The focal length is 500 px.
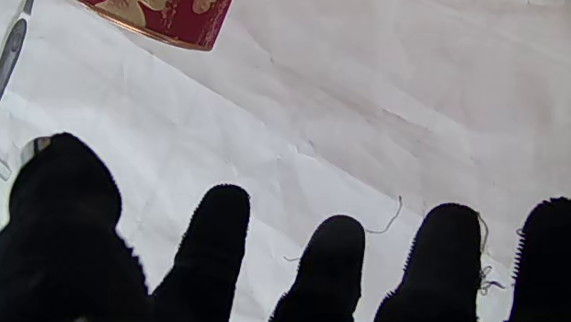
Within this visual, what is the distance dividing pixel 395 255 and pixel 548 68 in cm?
22.1

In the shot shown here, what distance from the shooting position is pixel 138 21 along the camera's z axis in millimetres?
281

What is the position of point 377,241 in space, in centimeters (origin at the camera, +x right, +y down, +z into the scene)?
(9.0, 7.8, 50.9)

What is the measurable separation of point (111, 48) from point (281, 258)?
32.7 centimetres

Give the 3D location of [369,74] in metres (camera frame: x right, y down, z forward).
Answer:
(0.084, -0.088, 0.509)

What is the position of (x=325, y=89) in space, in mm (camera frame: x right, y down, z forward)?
(41, -74, 521)

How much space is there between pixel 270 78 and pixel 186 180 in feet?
0.497

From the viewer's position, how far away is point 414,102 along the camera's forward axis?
0.498 m

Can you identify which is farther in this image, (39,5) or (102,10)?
(39,5)

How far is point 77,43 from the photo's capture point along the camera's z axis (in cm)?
62.0

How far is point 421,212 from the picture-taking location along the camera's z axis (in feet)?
1.628

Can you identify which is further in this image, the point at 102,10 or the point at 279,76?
the point at 279,76

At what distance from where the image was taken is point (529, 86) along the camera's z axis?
18.40 inches

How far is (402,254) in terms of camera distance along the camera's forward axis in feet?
1.648

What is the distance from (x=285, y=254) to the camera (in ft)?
1.760

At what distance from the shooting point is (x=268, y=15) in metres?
0.538

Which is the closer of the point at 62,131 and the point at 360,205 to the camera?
the point at 360,205

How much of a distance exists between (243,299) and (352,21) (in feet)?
1.035

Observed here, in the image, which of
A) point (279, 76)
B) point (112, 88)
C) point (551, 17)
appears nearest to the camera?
point (551, 17)

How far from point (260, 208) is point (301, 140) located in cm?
8.5

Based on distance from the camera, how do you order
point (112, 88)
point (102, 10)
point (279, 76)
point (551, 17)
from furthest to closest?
point (112, 88) > point (279, 76) > point (551, 17) > point (102, 10)

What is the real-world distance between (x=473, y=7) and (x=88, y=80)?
0.452 metres

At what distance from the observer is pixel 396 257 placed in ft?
1.654
